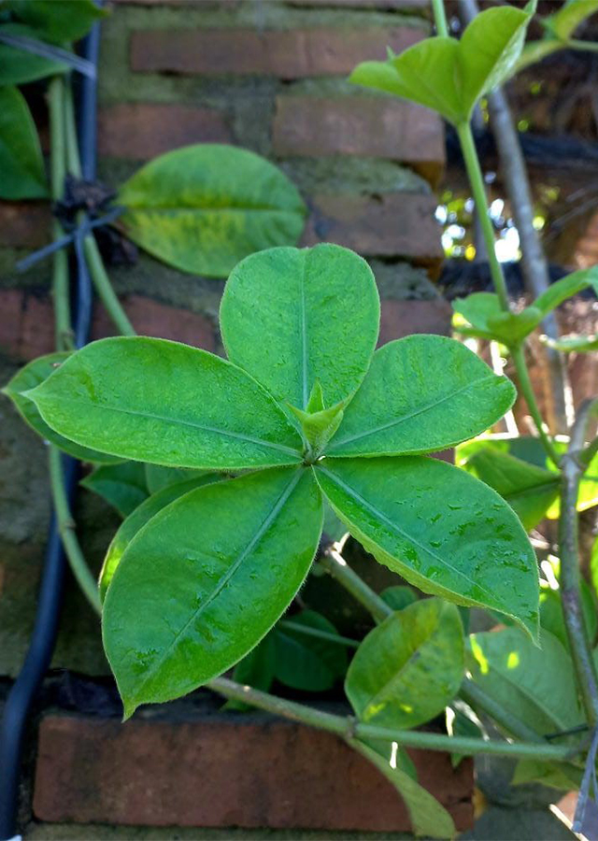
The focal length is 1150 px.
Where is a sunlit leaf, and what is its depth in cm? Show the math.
Position in the image: (165, 406)
Edge pixels: (29, 391), (298, 434)
Apparent size = sqrt((298 - 29)**2 + (434 - 391)**2) = 272 px
Real size ~ 10.0 cm
Distance = focal length * real size / apparent size = 1150 * 10.0 / 272 = 42.3 cm
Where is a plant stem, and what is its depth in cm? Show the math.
Position in the image: (383, 734)
Edge pixels: (209, 686), (574, 753)
Apparent size = sqrt((574 - 209)**2 + (753 - 686)**2) = 371 px
Real size ~ 16.1 cm
Distance = focal length * real size / apparent size = 1150 * 16.1 / 371 = 49.9 cm
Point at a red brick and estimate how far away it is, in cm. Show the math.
Position in the image: (224, 777)
Edge pixels: (37, 762), (471, 792)
Apparent size = sqrt((471 - 37)**2 + (792 - 762)**2) = 435 px
Real size ~ 21.0 cm
Distance = focal length * real size / apparent size = 1150 * 21.0 / 435 = 55.5 cm
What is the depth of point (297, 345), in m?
0.461
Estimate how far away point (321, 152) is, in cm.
71.8
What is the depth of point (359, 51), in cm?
73.7
